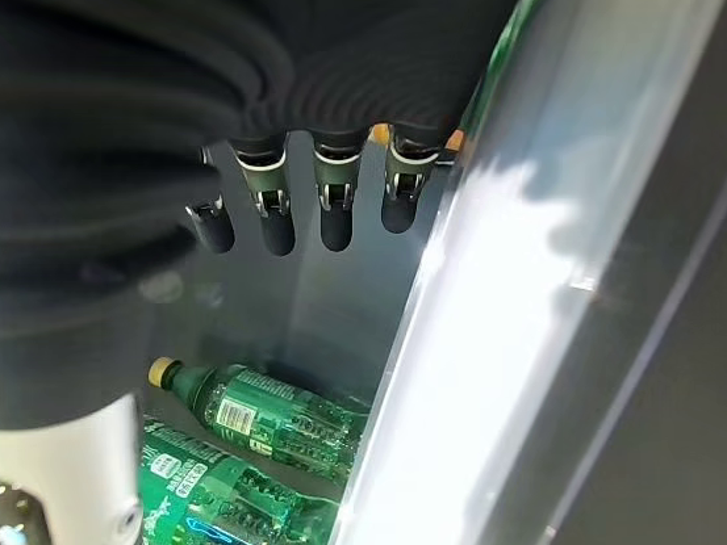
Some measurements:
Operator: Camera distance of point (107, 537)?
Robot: Somewhere near 60mm.
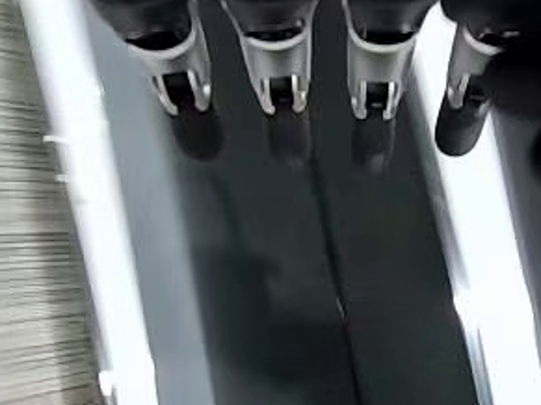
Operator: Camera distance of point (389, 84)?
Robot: Somewhere near 167mm.
